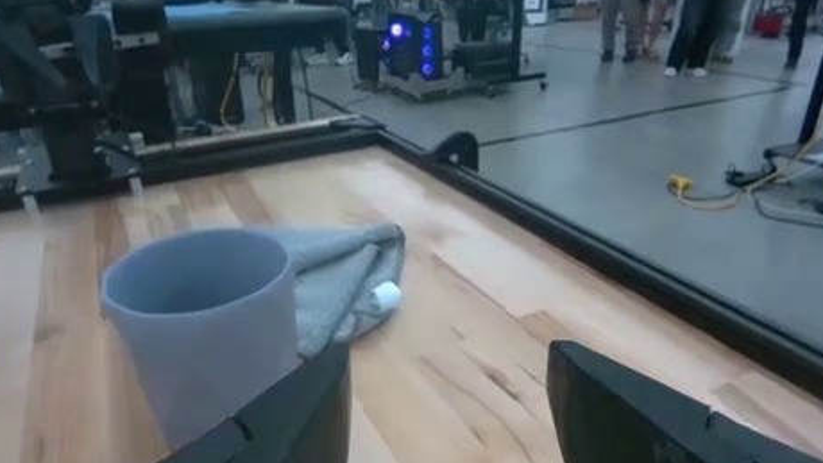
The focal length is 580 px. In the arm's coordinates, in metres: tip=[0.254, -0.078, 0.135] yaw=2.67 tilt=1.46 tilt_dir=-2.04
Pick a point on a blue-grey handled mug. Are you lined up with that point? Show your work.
Blue-grey handled mug: at (199, 292)
Going straight down, the gripper lands: below the picture
Offset right in the picture: about -0.118 m
Offset up in the picture: about 0.190 m
Picture right, in the arm's axes = (cos(yaw), sin(yaw)) = (cos(2.67), sin(2.67)) = (-0.891, 0.454)
Picture up, in the arm's axes = (-sin(yaw), cos(yaw)) = (-0.454, -0.891)
Move = offset right * picture right + offset up * picture up = -0.118 * (-0.891, 0.454) + 0.190 * (-0.454, -0.891) = (0.019, -0.223) m
Target = tip + move = (0.254, -0.078) + (0.019, -0.223) = (0.273, -0.301) m
Distance to move = sqrt(0.019^2 + (-0.223)^2) = 0.224 m
Lined up (within 0.02 m)? 0.224 >= 0.02, so no
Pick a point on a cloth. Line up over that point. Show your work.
Cloth: at (346, 260)
Going straight down, the gripper lands: below the picture
Offset right in the picture: about -0.048 m
Offset up in the picture: about 0.323 m
Picture right, in the arm's axes = (cos(yaw), sin(yaw)) = (cos(2.67), sin(2.67)) = (-0.891, 0.454)
Picture up, in the arm's axes = (-sin(yaw), cos(yaw)) = (-0.454, -0.891)
Move = offset right * picture right + offset up * picture up = -0.048 * (-0.891, 0.454) + 0.323 * (-0.454, -0.891) = (-0.104, -0.310) m
Target = tip + move = (0.254, -0.078) + (-0.104, -0.310) = (0.150, -0.388) m
Distance to move = sqrt((-0.104)^2 + (-0.310)^2) = 0.327 m
Lined up before moving (within 0.02 m)? 0.327 >= 0.02, so no
